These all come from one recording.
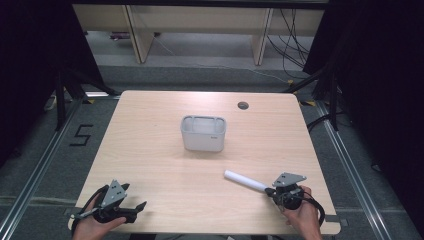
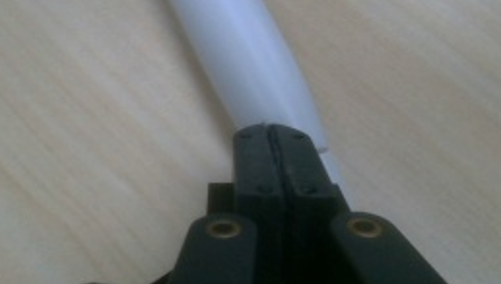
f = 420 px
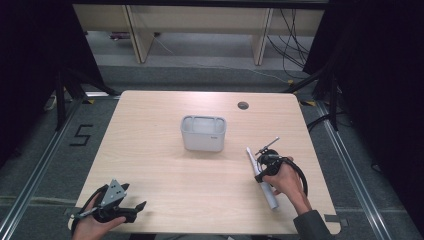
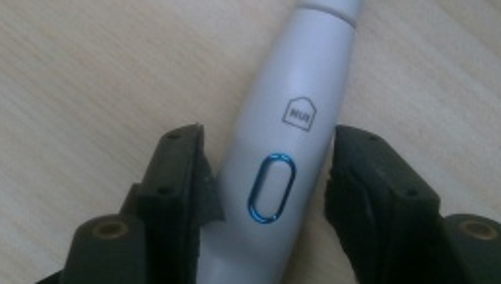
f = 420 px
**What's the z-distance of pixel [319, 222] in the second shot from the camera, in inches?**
About 3.0 inches.

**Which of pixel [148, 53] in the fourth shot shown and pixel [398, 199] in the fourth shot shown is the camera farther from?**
Pixel [148, 53] in the fourth shot shown.

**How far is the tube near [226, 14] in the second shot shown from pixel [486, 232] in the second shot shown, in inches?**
About 3.9 inches.

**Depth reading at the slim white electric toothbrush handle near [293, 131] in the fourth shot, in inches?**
About 4.2 inches.

